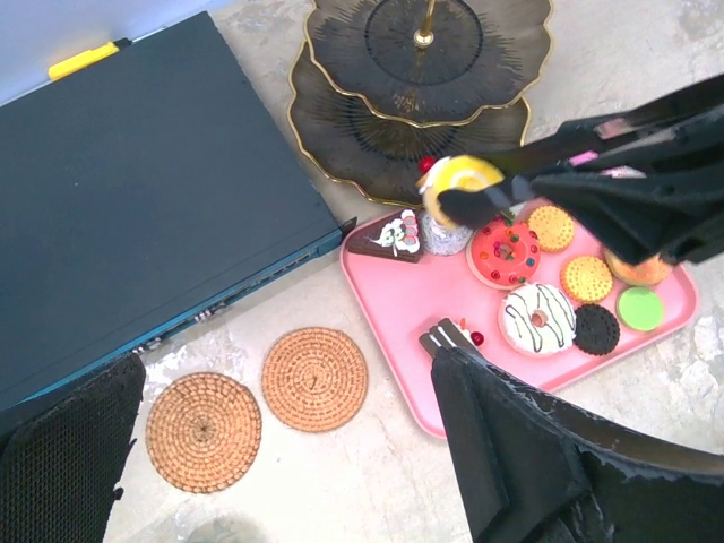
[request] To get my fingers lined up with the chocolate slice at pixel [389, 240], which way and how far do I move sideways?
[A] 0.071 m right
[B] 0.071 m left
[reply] [A]
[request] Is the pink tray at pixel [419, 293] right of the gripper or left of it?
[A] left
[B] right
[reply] [B]
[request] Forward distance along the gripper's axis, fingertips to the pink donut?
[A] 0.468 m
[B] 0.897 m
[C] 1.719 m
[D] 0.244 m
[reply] [D]
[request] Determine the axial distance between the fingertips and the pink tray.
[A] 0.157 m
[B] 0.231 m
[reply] [B]
